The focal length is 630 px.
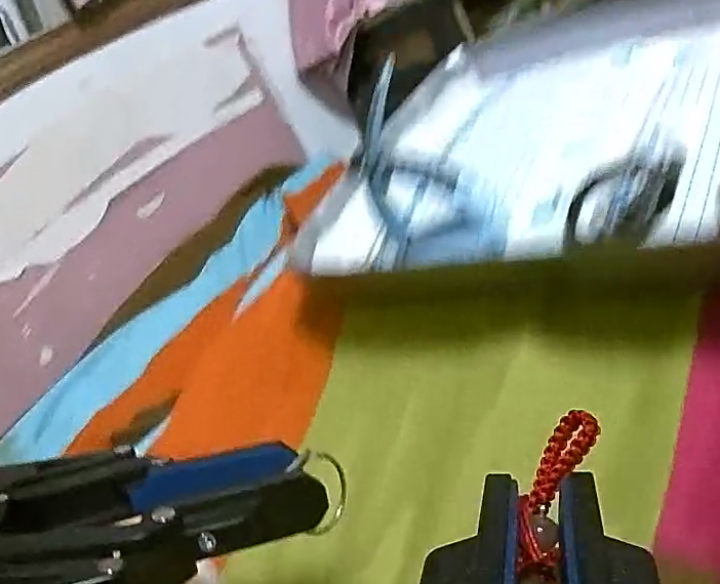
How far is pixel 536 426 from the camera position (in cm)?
23.6

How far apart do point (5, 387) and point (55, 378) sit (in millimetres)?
99

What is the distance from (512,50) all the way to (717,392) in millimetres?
350

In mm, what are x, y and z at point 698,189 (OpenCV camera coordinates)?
(139, -45, 233)

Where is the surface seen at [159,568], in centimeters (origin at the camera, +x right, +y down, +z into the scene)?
(-5.9, 7.2, 15.5)

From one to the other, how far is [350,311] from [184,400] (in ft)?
0.48

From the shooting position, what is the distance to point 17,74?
0.99 meters

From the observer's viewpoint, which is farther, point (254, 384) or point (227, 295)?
point (227, 295)

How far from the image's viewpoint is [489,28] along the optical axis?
1253mm

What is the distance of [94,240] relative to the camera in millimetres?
1094

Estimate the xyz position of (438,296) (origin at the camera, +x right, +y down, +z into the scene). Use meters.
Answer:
(0.038, 0.002, 0.307)

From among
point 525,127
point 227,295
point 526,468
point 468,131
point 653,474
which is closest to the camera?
point 653,474

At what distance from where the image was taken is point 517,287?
0.27 m

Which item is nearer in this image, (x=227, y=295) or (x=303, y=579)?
(x=303, y=579)

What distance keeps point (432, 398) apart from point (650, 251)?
0.402 feet

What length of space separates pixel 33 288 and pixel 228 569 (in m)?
0.90

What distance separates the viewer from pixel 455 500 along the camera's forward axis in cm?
24.2

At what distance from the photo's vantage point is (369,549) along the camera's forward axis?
0.26 metres

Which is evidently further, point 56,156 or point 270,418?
point 56,156

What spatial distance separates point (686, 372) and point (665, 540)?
0.202 ft

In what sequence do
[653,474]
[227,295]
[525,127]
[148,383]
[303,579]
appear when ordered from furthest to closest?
[227,295]
[148,383]
[525,127]
[303,579]
[653,474]

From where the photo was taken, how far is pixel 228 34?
127.1 cm

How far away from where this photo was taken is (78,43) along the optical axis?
3.496 feet
